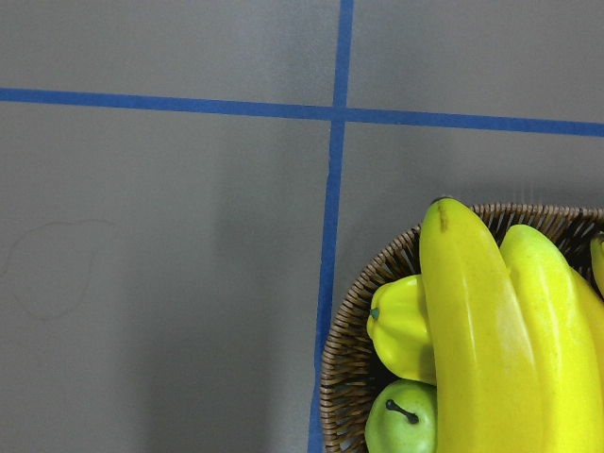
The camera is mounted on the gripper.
The depth of the point at (438, 376) is 8.1 in.
The vector from the point at (480, 333) to the point at (233, 244) has a length of 7.0 in.
Of the point at (480, 333) and the point at (233, 244), the more remote from the camera is the point at (233, 244).
The estimated depth of the point at (103, 298) from the camera is 12.2 in.
The scene depth at the point at (373, 52) is 12.6 in.
In camera coordinates, the point at (104, 25) has a depth of 12.8 in.
Measured from the camera, the point at (340, 116) is 12.5 in away.
The direct distance between the point at (438, 376) and the point at (340, 116) works out to 7.5 in.
